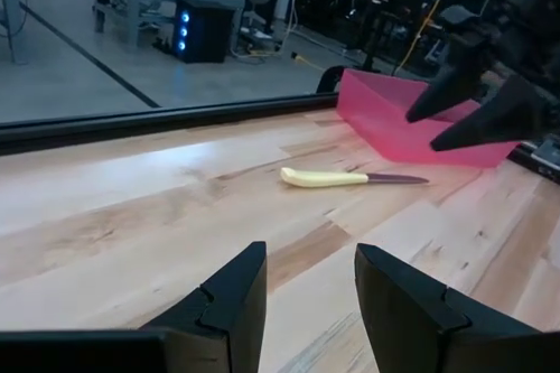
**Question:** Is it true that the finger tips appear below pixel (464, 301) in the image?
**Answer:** No.

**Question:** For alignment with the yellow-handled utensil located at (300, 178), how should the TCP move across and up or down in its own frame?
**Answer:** Right 1.2 centimetres / down 5.5 centimetres.

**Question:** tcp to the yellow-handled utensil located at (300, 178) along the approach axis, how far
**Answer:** About 25.5 centimetres.

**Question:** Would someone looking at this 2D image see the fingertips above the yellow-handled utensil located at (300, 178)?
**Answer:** No.

